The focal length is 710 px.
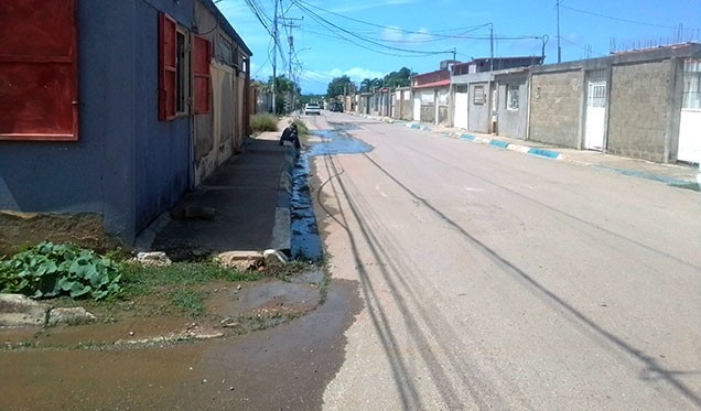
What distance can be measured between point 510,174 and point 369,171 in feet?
12.4

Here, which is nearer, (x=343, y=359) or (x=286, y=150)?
(x=343, y=359)

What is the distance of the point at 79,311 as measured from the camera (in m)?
5.97

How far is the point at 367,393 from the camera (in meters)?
4.65

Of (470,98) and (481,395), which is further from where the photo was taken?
(470,98)

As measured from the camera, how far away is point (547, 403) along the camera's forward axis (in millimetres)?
4488

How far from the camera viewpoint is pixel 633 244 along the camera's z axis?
9508mm

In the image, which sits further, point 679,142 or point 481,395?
point 679,142

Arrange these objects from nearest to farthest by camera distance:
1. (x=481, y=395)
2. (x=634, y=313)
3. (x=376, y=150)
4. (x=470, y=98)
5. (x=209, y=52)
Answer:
(x=481, y=395) < (x=634, y=313) < (x=209, y=52) < (x=376, y=150) < (x=470, y=98)

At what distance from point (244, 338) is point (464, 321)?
1.91 m

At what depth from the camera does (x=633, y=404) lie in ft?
14.7

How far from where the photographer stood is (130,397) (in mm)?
4516

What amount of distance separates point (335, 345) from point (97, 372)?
5.83 feet

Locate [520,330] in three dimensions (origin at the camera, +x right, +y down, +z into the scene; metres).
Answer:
(1.42, 1.04, 5.95)

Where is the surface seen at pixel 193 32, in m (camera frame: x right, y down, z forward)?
(-2.72, -3.00, 12.36)

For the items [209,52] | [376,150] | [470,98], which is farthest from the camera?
[470,98]

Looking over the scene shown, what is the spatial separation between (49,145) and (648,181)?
14.8 metres

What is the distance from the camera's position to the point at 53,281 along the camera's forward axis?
653 centimetres

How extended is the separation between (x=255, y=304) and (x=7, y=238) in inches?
115

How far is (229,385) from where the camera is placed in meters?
4.78

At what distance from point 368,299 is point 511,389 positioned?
2.43 meters

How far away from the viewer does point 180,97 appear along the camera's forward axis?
37.8 ft

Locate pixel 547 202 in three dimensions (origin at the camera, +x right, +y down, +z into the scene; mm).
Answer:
(3715, -62, 13469)
